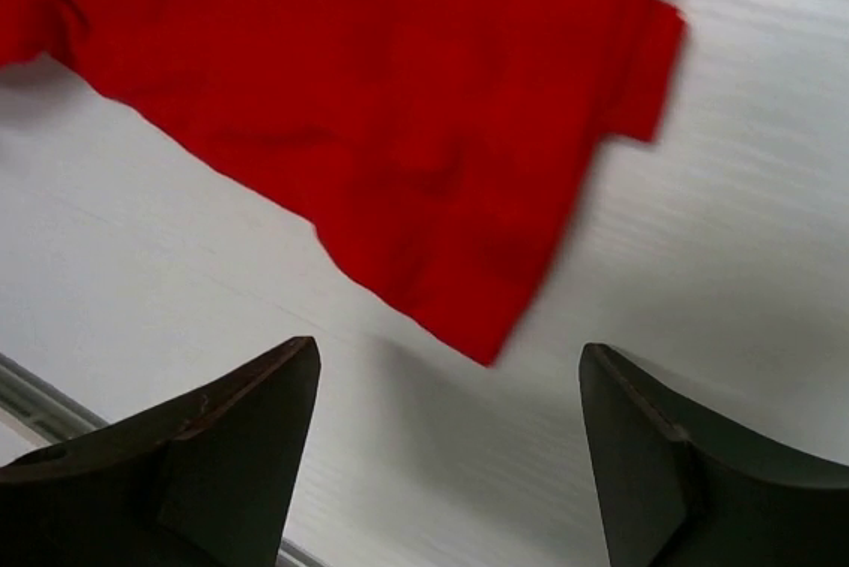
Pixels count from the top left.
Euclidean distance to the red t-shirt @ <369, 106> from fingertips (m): 0.068
